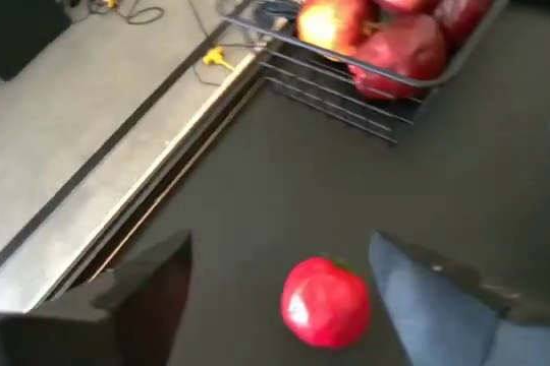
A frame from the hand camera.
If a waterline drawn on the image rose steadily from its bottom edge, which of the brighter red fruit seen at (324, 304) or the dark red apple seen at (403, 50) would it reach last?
The dark red apple
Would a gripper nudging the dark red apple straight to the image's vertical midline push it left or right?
Left
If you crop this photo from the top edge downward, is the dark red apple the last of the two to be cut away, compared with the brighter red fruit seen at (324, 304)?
No
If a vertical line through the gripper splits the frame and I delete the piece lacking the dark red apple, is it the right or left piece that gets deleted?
Left
